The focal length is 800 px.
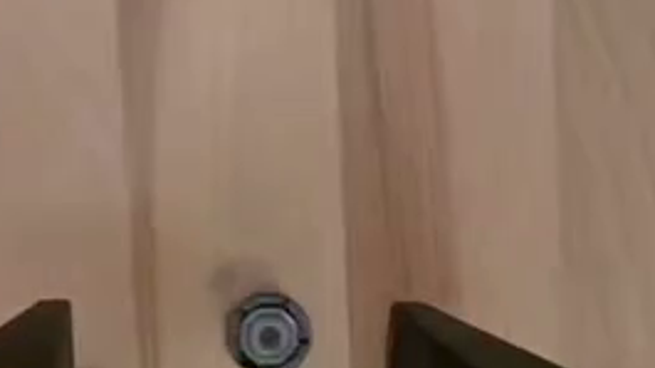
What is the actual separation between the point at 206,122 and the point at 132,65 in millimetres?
20

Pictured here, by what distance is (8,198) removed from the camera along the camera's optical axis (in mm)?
167

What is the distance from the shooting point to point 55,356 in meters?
0.087

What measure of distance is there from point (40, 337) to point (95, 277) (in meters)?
0.086

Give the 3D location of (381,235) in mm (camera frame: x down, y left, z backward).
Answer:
(11, -11, -180)

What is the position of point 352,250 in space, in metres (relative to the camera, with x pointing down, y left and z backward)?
(0.015, -0.004, -0.179)

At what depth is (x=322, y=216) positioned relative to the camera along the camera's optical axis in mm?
178

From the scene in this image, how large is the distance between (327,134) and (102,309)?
0.205 ft

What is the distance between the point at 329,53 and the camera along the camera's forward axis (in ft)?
0.581

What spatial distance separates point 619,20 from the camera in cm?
18.6

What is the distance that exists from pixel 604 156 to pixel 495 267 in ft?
0.109

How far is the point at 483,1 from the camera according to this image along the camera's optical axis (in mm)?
182

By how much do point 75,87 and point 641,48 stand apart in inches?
4.79

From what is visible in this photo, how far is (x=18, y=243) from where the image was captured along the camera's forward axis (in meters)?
0.167

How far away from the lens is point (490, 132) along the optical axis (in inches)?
7.20

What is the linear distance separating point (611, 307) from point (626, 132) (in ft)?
0.125

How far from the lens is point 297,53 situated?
0.577ft

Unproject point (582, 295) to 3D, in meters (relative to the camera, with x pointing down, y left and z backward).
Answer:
(0.024, -0.054, -0.187)
